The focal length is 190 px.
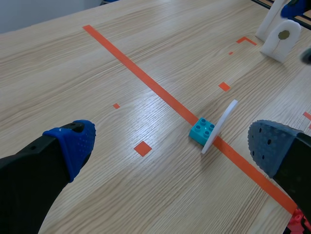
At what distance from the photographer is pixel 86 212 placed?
0.759ft

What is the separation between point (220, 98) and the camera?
36.4 cm

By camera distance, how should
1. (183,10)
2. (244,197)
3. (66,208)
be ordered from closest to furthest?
(66,208) → (244,197) → (183,10)

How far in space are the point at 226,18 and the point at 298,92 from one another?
290 millimetres

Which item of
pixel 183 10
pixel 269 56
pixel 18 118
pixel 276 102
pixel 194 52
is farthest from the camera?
pixel 183 10

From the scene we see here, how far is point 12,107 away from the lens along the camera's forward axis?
0.980 ft

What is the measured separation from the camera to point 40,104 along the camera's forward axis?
1.013 ft

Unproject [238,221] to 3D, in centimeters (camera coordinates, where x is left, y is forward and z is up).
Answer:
(-10.6, 24.6, -13.0)

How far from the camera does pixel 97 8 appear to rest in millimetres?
493

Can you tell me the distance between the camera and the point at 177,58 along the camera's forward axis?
1.363 ft

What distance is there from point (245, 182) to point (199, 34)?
1.219 ft

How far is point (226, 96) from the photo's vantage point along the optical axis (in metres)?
0.369

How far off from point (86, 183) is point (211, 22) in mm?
503

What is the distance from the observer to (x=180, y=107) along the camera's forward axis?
0.341 metres

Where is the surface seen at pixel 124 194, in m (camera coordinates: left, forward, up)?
(0.043, 0.248, -0.096)

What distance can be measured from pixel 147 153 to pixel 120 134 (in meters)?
0.052

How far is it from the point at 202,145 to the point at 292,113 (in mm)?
206

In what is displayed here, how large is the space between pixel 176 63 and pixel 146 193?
0.271m

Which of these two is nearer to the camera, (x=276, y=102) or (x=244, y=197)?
(x=244, y=197)

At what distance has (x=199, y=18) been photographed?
1.722 ft

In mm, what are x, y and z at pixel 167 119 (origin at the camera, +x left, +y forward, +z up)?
(-18, 322, 2)

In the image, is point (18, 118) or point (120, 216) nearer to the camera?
point (120, 216)
